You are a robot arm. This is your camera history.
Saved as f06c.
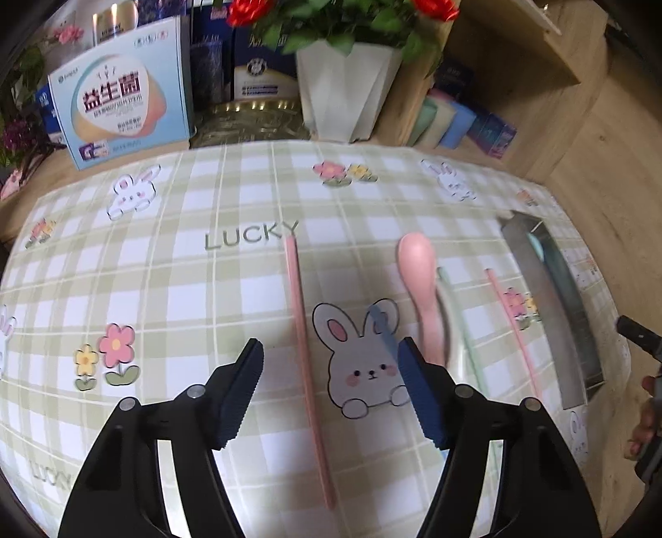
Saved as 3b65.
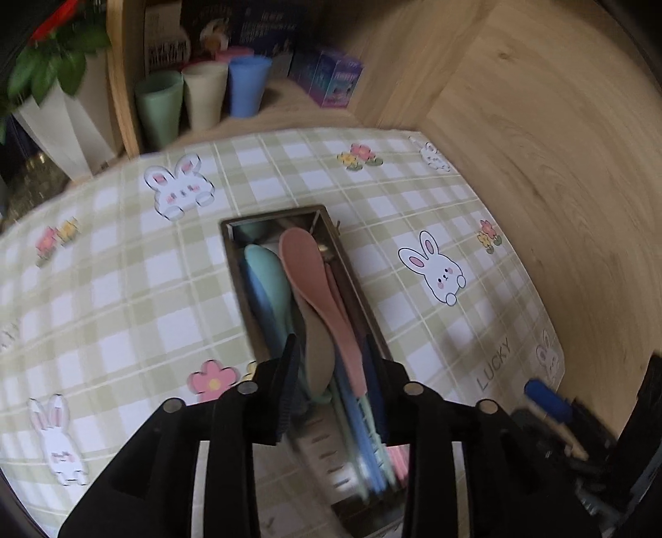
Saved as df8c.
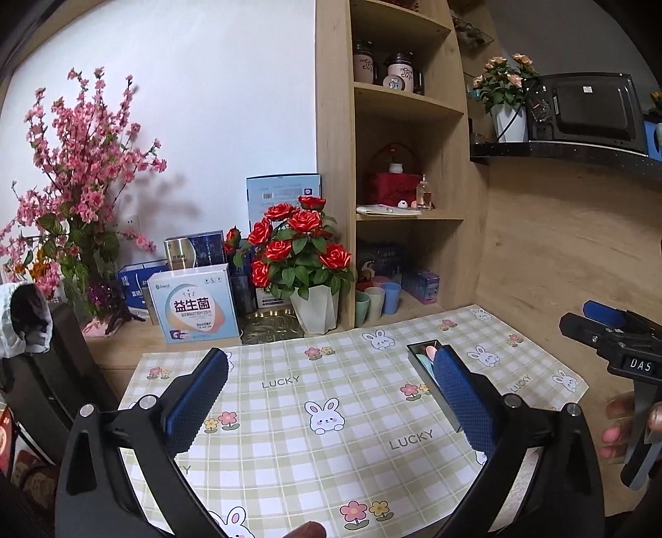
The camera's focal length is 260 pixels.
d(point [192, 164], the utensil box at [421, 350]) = 1.02 m
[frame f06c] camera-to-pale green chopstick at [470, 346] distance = 0.21 m
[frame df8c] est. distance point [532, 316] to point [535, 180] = 0.44 m
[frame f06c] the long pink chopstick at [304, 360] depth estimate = 0.18 m
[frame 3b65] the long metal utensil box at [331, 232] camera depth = 0.22 m
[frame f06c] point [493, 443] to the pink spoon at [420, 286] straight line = 0.17 m
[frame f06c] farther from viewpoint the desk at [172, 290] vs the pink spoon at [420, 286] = The pink spoon
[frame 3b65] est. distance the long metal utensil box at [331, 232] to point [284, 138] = 0.21 m
